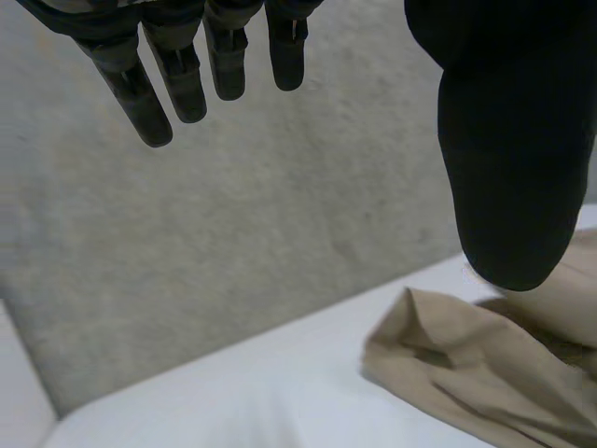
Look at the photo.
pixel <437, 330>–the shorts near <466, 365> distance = 5.0 centimetres
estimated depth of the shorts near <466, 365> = 43.5 centimetres
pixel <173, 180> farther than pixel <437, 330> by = 19.8 centimetres
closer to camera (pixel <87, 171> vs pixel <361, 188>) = Pixel <87, 171>
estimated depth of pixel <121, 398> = 63.8 centimetres
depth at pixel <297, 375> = 57.2 centimetres
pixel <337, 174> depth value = 72.6 centimetres
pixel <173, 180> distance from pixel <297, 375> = 39.5 centimetres
